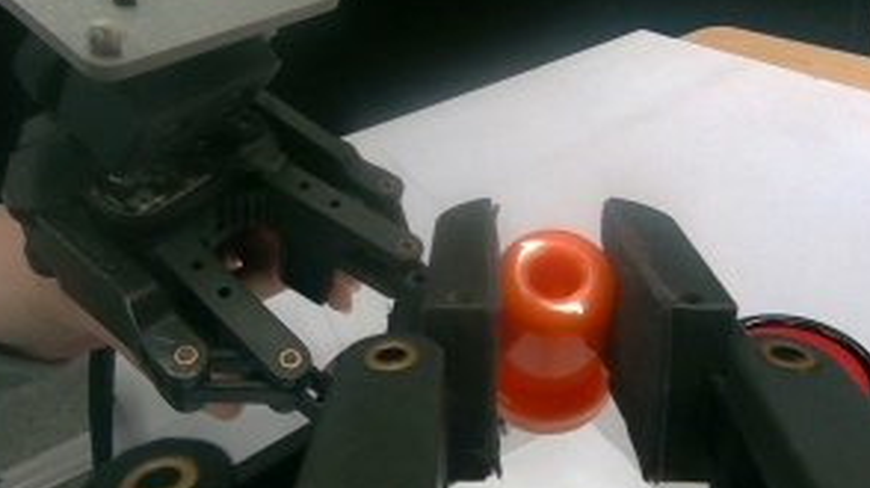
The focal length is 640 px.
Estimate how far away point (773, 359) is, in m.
0.070
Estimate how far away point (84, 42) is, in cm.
10.3
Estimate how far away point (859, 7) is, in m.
1.488
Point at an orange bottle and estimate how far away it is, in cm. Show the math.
Position in the image: (557, 276)
Edge pixels: (553, 431), (559, 232)
Span in the image = √((559 − 553)² + (431 − 232)²) = 199 px
Actual span ≈ 3.0 cm
Distance = focal length × actual span / span in the image = 640 × 3.0 / 199 = 9.6 cm
